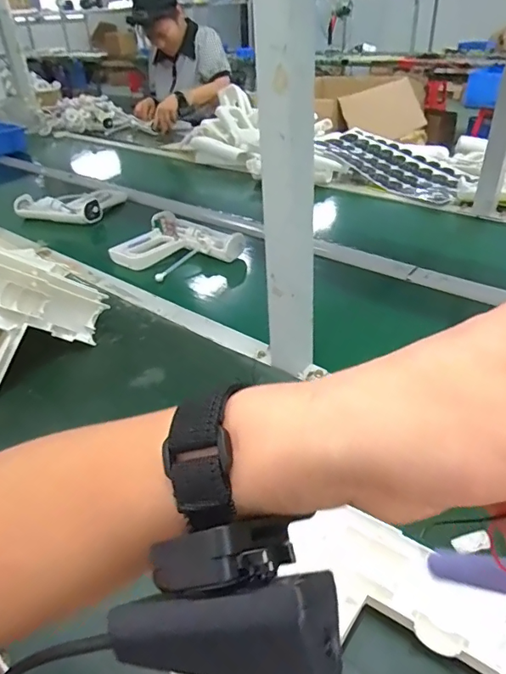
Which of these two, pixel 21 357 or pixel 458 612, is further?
pixel 21 357

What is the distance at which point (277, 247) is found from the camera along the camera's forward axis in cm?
53.5

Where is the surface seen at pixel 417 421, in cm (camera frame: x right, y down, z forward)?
(4.5, 2.3, 13.1)

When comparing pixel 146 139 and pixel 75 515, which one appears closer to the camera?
pixel 75 515

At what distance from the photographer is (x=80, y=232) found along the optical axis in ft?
3.833

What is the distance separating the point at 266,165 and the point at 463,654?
442mm

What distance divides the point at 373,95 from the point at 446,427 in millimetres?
2299

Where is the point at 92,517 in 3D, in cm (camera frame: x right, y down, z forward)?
(-6.9, 7.7, 20.5)

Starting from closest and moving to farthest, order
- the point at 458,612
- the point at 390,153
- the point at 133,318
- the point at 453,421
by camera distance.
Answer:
the point at 453,421 < the point at 458,612 < the point at 133,318 < the point at 390,153

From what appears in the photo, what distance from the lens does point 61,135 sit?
2.085 m

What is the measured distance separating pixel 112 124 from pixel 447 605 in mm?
2237

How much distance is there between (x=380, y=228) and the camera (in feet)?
4.182

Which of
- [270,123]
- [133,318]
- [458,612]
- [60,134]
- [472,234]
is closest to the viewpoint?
[458,612]

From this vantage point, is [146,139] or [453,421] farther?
[146,139]

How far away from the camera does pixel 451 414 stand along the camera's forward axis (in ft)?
0.422

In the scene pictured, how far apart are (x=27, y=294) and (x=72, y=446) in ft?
1.618

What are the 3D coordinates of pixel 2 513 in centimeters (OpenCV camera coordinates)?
(-10.5, 7.5, 20.2)

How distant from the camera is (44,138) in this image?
2163mm

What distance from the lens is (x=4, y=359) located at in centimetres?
62.7

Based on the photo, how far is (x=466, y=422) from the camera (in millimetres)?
127

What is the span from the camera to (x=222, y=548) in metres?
0.143

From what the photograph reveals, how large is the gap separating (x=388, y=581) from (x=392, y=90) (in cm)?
223.0

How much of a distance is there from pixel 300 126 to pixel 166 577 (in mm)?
419
